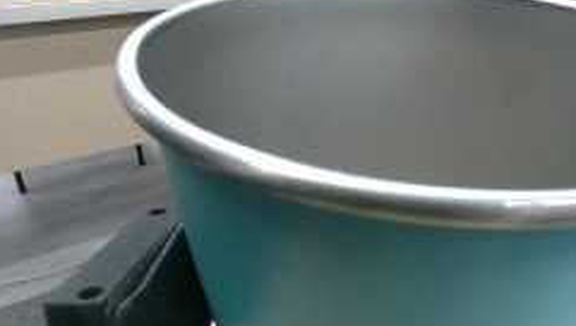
<question>Give a pixel on a teal metal cup, and its distance along the optical axis in inches. If it isn't there, say "n/a".</question>
<answer>(447, 257), 1.8 inches</answer>
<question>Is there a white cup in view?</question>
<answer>Nope</answer>
<question>how far away is the surface at (87, 80) from the surface at (114, 27)
In inches, please.</question>
<answer>5.9 inches</answer>
<question>Where along the depth axis is the surface at (190, 303), counting from the camera in inches?</question>
<answer>3.5 inches</answer>
